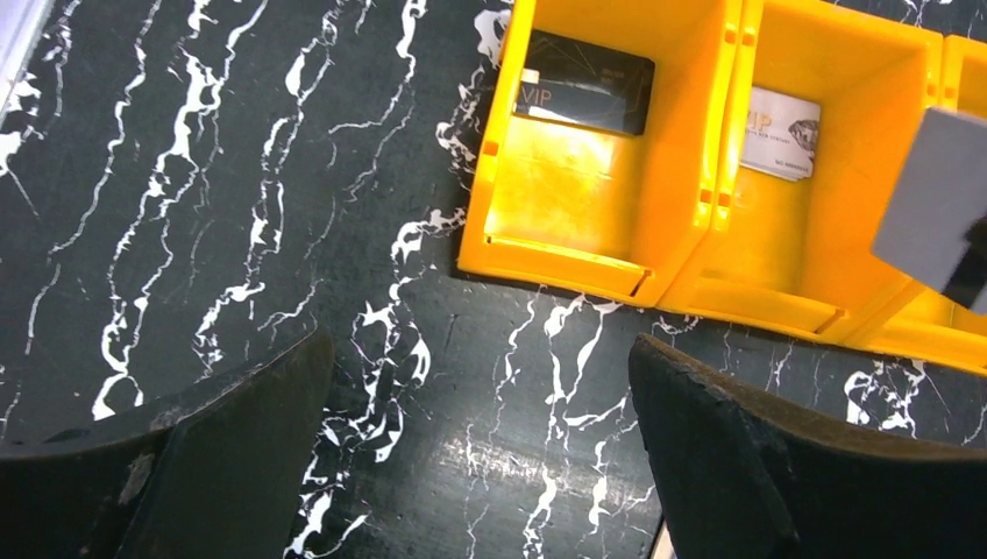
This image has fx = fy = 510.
**If a sheet slid horizontally across the camera's lens and covered the thin silver-grey card at column 937, row 204 before the black VIP card at column 583, row 82, which side did it come in from, left or right?**
right

**If the gripper must avoid moving toward the thin silver-grey card at column 937, row 204, should it shift right or left in the camera image?**
left

**In a depth map where nearer surfaces are rendered brighter, which of the thin silver-grey card at column 937, row 204 or the black VIP card at column 583, row 82 would appear darker?**
the black VIP card

